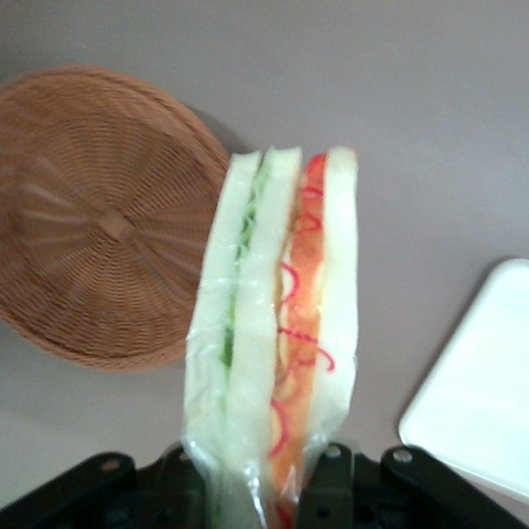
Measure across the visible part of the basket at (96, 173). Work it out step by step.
Physical span ≈ 28.2 cm
Edges: (50, 351), (114, 72)
Apparent span = √((114 − 50)² + (351 − 72)²) = 286 px
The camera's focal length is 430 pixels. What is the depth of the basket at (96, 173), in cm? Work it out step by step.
Distance = focal length × physical span ÷ apparent span = 430 × 28.2 ÷ 286 = 42.4 cm
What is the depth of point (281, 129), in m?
0.431
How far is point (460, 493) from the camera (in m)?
0.102
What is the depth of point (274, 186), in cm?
15.1
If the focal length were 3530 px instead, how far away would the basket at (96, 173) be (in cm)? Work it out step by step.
Distance = focal length × physical span ÷ apparent span = 3530 × 28.2 ÷ 286 = 348.1 cm
